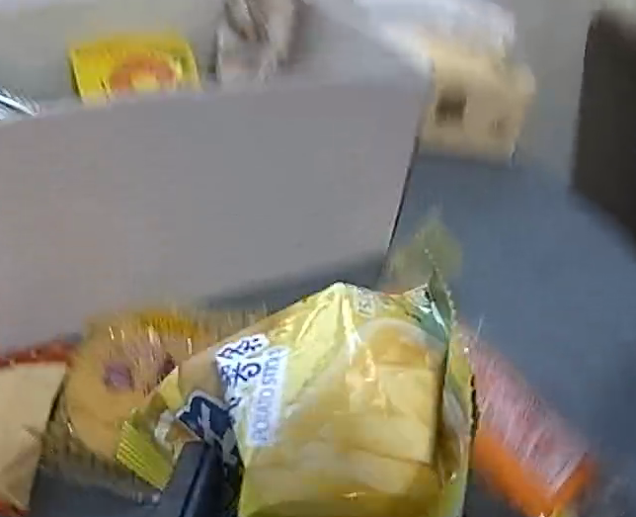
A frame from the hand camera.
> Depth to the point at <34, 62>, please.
14.7 in
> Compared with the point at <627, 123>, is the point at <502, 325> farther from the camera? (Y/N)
N
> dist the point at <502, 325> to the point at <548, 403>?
2.3 in
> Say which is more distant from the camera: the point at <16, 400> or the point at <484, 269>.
the point at <484, 269>
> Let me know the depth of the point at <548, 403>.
11.4 in
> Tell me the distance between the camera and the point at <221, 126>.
9.9 in
